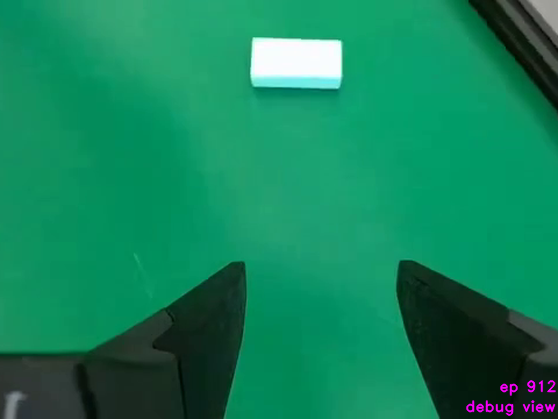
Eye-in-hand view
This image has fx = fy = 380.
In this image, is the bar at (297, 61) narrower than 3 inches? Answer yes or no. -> yes
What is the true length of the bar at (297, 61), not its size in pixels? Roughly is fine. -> 2 inches
